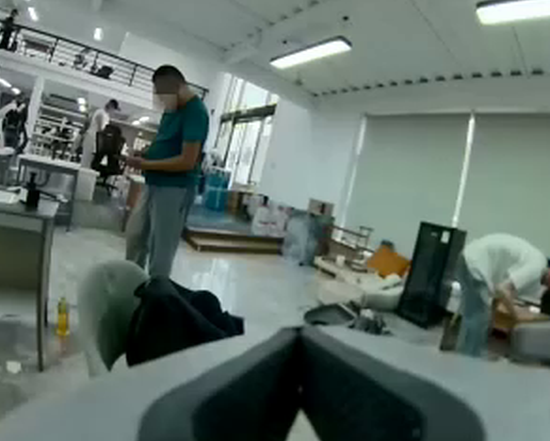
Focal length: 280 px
pixel 355,127 camera range	4.28 m
the chair @ 110,300 z-depth	0.70 m
depth of the backpack @ 177,319	0.60 m
